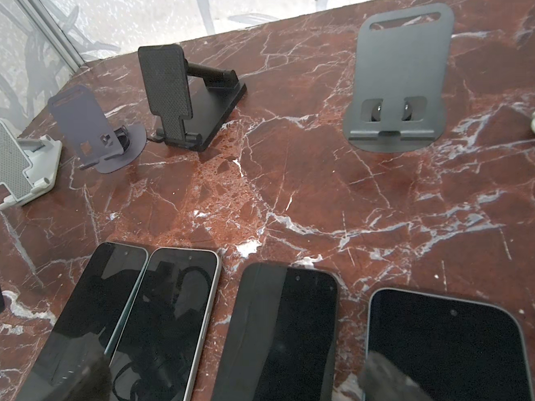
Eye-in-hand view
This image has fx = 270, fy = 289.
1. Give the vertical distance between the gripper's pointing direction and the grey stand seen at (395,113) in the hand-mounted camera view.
Up: 5.5cm.
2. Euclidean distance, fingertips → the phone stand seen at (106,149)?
~31.6cm.
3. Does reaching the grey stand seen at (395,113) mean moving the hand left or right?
Right.
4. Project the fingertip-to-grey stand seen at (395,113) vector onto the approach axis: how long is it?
~15.6cm.
